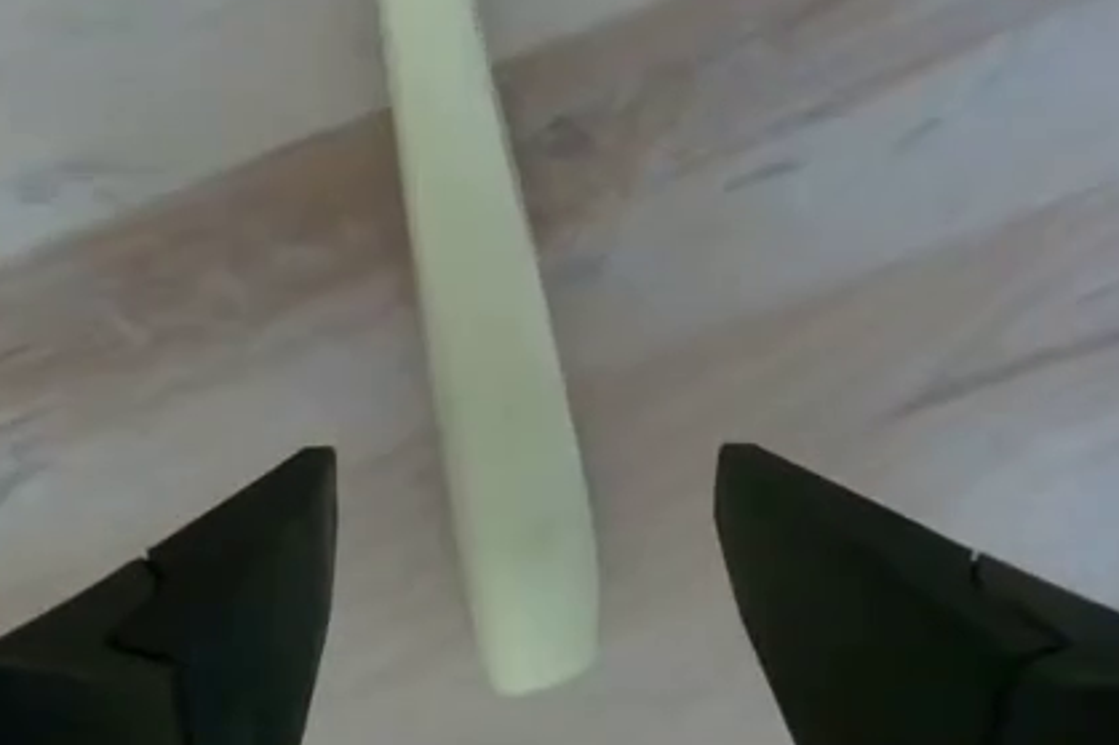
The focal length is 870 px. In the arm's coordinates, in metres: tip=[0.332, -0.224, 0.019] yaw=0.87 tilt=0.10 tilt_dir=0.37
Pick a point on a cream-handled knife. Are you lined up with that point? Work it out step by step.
Cream-handled knife: pixel (476, 343)
Going straight down, the gripper lands at: (511, 442)
Gap right in the picture ~ -0.004 m
Gap up in the picture ~ 0.015 m
Picture right, in the arm's axes = (cos(yaw), sin(yaw)) = (cos(0.87), sin(0.87)) = (0.645, 0.764)
Picture up, in the arm's axes = (-sin(yaw), cos(yaw)) = (-0.764, 0.645)
Move = gap right * picture right + gap up * picture up = -0.004 * (0.645, 0.764) + 0.015 * (-0.764, 0.645) = (-0.014, 0.007) m
Goal = tip + move = (0.332, -0.224) + (-0.014, 0.007) = (0.318, -0.217) m
Distance to move = sqrt((-0.014)**2 + 0.007**2) = 0.016 m
Lined up (within 0.02 m)? 0.016 < 0.02, so yes
